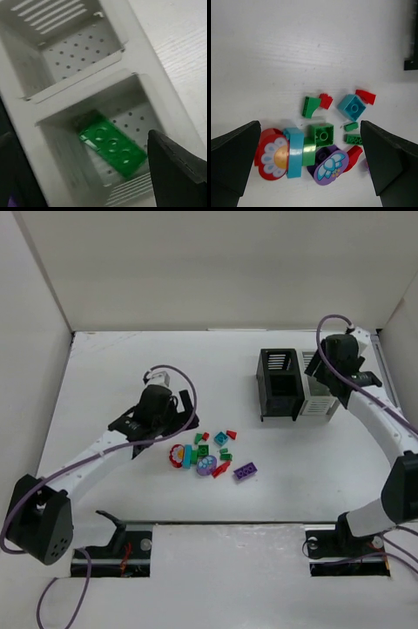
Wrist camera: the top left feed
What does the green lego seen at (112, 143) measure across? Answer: 3.2 centimetres.
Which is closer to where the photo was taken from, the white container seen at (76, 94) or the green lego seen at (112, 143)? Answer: The white container.
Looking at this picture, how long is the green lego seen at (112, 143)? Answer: 6.4 centimetres.
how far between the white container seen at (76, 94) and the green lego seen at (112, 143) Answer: 10.5 centimetres.
